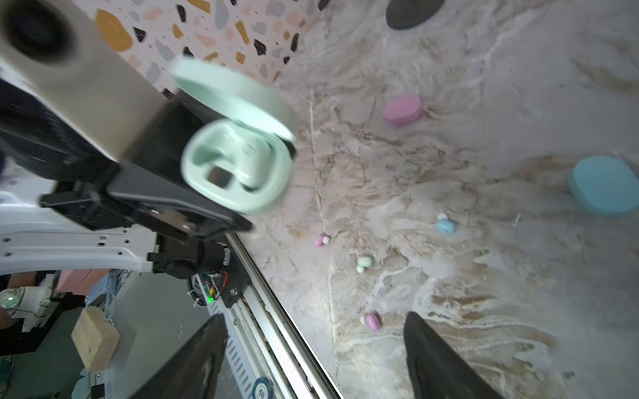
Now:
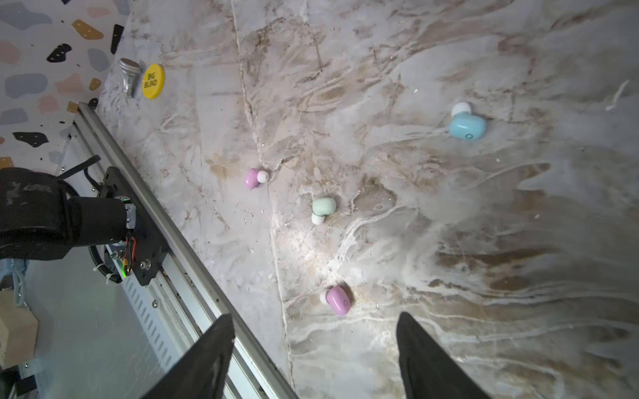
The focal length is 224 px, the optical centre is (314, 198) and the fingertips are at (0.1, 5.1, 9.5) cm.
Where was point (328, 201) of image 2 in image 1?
[367, 259]
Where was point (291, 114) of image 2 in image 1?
[346, 205]
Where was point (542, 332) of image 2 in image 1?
[491, 345]
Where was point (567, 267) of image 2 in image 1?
[501, 307]
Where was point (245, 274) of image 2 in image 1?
[308, 303]
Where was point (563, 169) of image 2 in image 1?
[495, 253]
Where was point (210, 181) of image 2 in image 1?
[287, 238]
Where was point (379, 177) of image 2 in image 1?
[398, 248]
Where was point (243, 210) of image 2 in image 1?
[310, 260]
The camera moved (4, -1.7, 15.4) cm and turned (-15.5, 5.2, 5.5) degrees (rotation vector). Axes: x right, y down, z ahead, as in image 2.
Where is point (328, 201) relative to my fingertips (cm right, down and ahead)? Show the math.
Same point in image 1: (367, 259)
Lens distortion: small
With the camera's turn undone = (367, 259) rotated by (15.5, -5.2, -5.5) degrees = (347, 192)
Disparity in x = 347 − 328 = 19 px
Pixels from centre = 347 − 314 = 33 px
Depth = (focal length × move right − pixels from centre × move ahead) / disparity = (224 × 4 − 33 × 15.4) / 19 = (896 − 508.2) / 19 = 387.8 / 19 = 20.4 cm
Right of the camera = (x − centre x) × depth / focal length = (328 − 314) × 20.4 / 224 = 1.3 cm
Down from the camera = (y − centre y) × depth / focal length = (201 − 198) × 20.4 / 224 = 0.3 cm
Offset = (right, down, depth) − fingertips = (1.3, 0.3, 20.4) − (0.1, 5.1, 9.5) = (1.2, -4.8, 10.9) cm
Between the fingers? no
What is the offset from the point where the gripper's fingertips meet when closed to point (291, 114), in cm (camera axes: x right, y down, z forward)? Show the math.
Same point in image 1: (346, 205)
Lens distortion: small
With the camera's turn undone = (346, 205) rotated by (15.5, -5.2, -5.5) degrees = (324, 141)
Disparity in x = 324 − 291 = 33 px
Pixels from centre = 324 − 314 = 10 px
Depth = (focal length × move right − pixels from centre × move ahead) / disparity = (224 × 4 − 10 × 15.4) / 33 = (896 − 154) / 33 = 742 / 33 = 22.5 cm
Right of the camera ≈ -2.3 cm
Down from the camera ≈ -7.9 cm
Offset = (right, down, depth) − fingertips = (-2.3, -7.9, 22.5) − (0.1, 5.1, 9.5) = (-2.4, -13.0, 13.0) cm
Between the fingers? no
